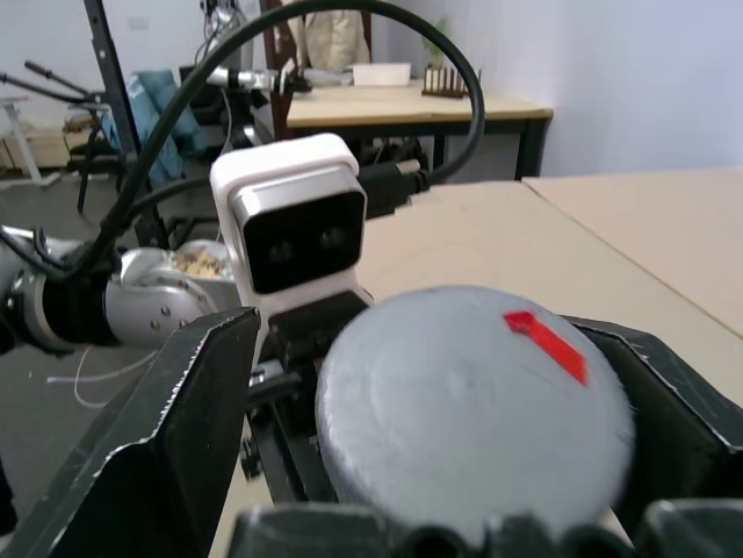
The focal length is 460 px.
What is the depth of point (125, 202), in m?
0.190
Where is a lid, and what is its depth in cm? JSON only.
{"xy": [470, 406], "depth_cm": 6.7}
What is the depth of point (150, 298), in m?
0.238
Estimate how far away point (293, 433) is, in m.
0.145
